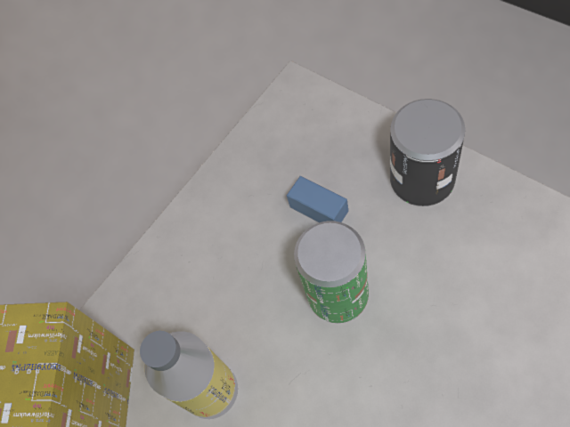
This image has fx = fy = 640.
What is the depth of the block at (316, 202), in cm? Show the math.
Real size ≈ 6.8 cm
Opposite edges: (290, 189), (344, 216)
Apparent size = sqrt((344 - 290)^2 + (216 - 189)^2) = 60 px
Distance from the camera = focal length * real size / apparent size = 640 * 6.8 / 60 = 72.5 cm
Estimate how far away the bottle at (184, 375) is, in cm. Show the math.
Real size ≈ 5.5 cm
Opposite edges: (164, 396), (210, 350)
Apparent size = sqrt((210 - 164)^2 + (396 - 350)^2) = 65 px
Distance from the camera = focal length * real size / apparent size = 640 * 5.5 / 65 = 54.2 cm
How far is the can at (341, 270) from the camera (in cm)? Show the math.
Real size ≈ 6.1 cm
Opposite edges: (301, 280), (366, 264)
Apparent size = sqrt((366 - 301)^2 + (280 - 264)^2) = 67 px
Distance from the camera = focal length * real size / apparent size = 640 * 6.1 / 67 = 58.3 cm
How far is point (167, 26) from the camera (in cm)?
202.0
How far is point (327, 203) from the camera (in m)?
0.70
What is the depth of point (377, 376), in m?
0.65
